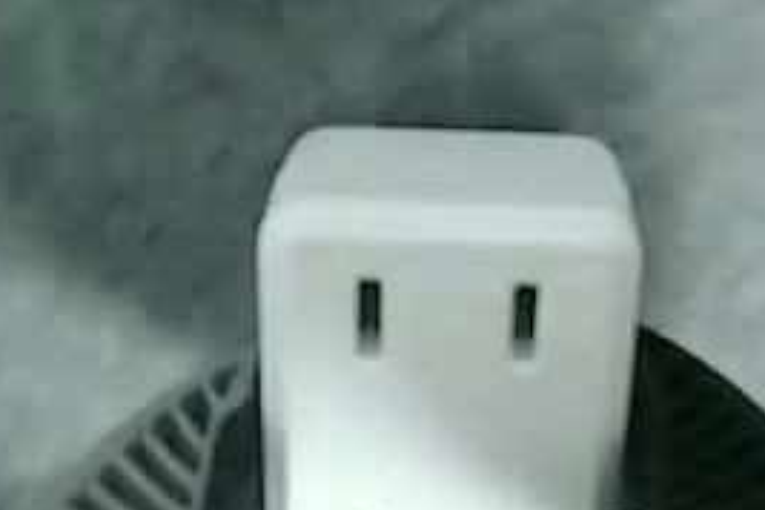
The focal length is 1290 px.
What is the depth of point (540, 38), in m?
0.124
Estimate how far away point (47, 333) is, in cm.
13.5
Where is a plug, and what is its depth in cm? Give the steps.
Position in the image: (445, 270)
Edges: (265, 431), (623, 431)
Span in the image = 623 - 265 = 358 px
Actual span ≈ 3.0 cm
Depth = focal length × actual span / span in the image = 1290 × 3.0 / 358 = 10.8 cm
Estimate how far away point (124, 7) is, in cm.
12.2
